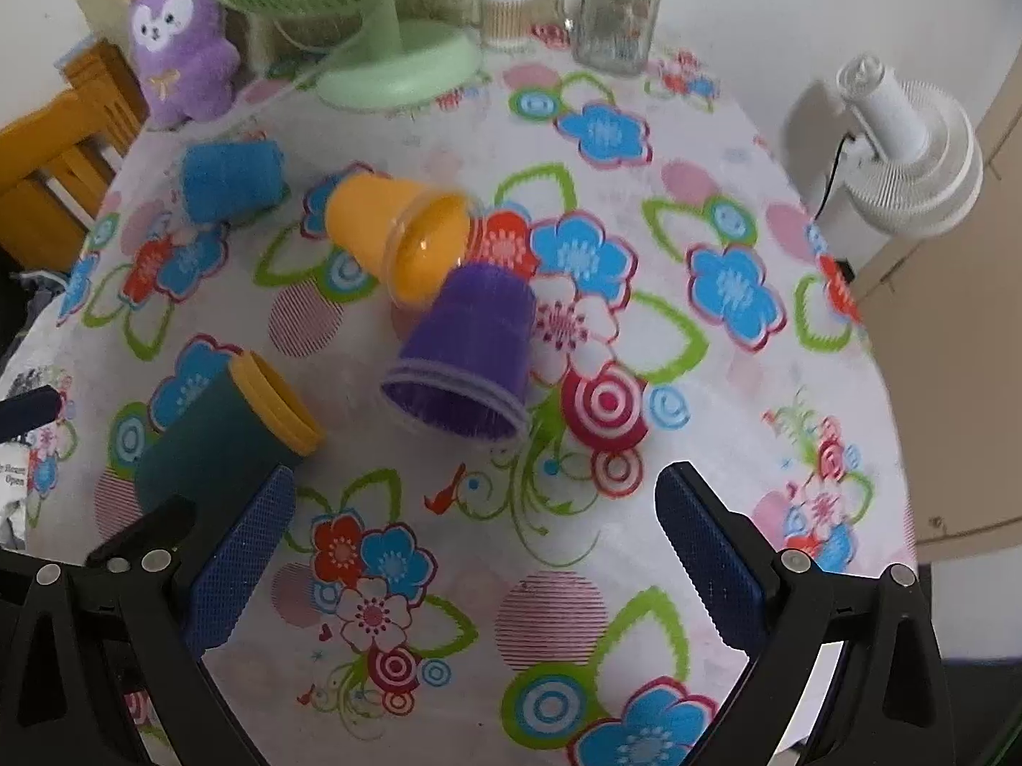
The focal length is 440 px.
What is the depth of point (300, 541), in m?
0.21
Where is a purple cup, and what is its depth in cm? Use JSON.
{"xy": [464, 353], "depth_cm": 18.5}
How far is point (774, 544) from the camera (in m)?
0.20
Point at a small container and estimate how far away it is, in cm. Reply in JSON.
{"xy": [505, 13], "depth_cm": 36.5}
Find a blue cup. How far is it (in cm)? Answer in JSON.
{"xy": [231, 180], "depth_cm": 27.9}
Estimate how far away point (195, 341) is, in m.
0.27
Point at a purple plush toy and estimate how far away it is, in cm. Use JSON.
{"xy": [180, 44], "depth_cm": 30.7}
